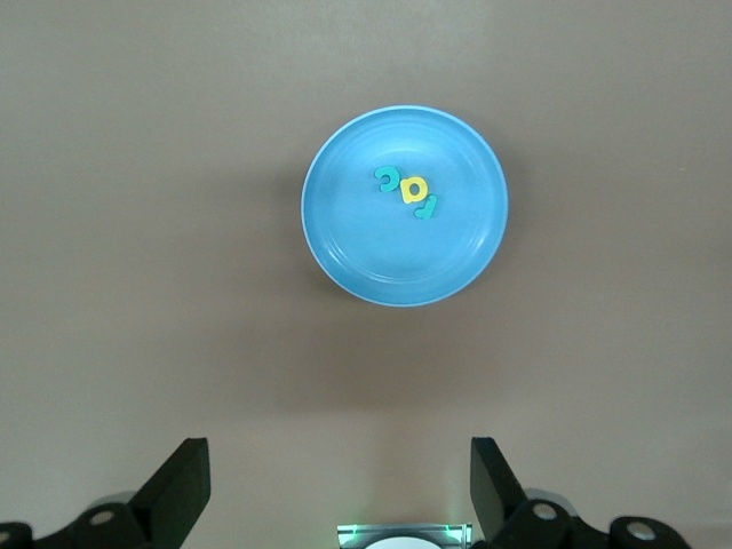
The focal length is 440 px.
Distance from camera to pixel (470, 18): does it exceed 70 centimeters? (yes/no)
No.
What's the spatial distance between pixel (642, 419) and pixel (501, 358)? Use a full sentence.
The distance separating pixel (642, 419) and pixel (501, 358) is roughly 20.9 centimeters.
I'm checking: pixel (501, 358) further than 20 centimeters from the camera? (yes/no)
Yes.
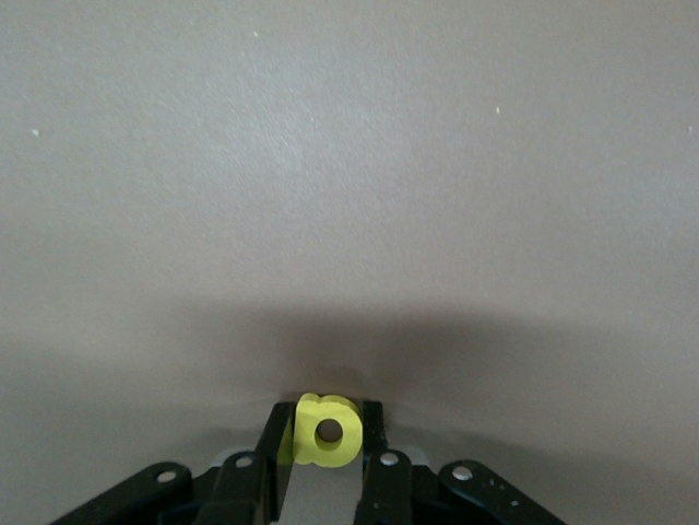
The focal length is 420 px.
Distance from camera to pixel (389, 299): does it exceed 30 centimeters? (yes/no)
No.
What's the spatial distance between pixel (414, 103) and pixel (389, 299)? Use a full sentence.
The distance separating pixel (414, 103) and pixel (389, 299) is roughly 7.1 centimeters.
I'm checking: pixel (423, 221) further than 10 centimeters from the camera? (yes/no)
Yes.
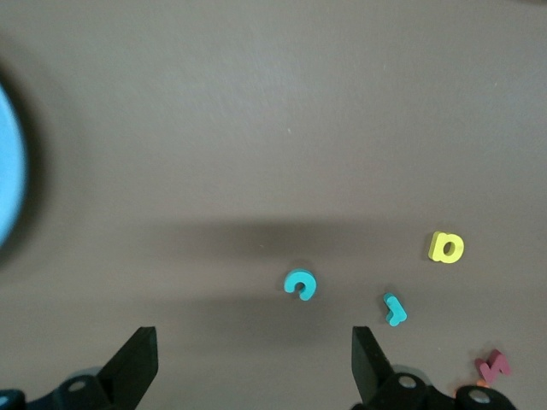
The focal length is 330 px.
Distance from camera to pixel (296, 262): does it exceed 60 centimeters? (yes/no)
No.
What's the spatial distance between pixel (179, 387) and pixel (147, 43)? Use a full sentence.
The distance separating pixel (179, 387) and pixel (147, 43) is roughly 26.7 centimeters.
I'm checking: pixel (179, 387) further than 20 centimeters from the camera? (yes/no)
Yes.
